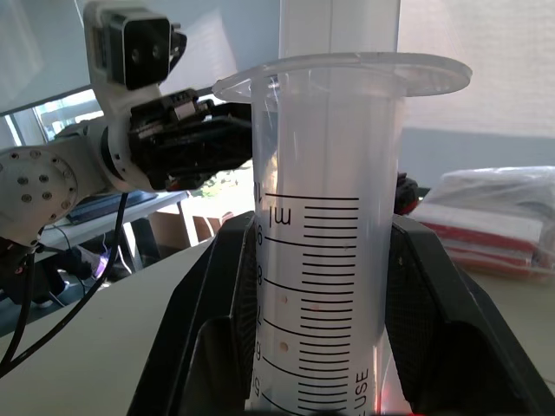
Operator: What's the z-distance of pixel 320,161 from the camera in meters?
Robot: Approx. 0.074 m
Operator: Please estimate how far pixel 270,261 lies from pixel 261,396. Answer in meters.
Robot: Approx. 0.037 m
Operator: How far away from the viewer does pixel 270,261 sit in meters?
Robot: Approx. 0.083 m
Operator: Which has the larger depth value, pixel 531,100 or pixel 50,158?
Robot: Pixel 531,100
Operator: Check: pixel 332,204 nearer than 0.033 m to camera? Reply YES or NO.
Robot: NO
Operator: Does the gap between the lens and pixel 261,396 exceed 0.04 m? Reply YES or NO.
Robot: YES
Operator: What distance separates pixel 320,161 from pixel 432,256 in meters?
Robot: Approx. 0.031 m
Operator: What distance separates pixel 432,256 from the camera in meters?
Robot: Approx. 0.072 m
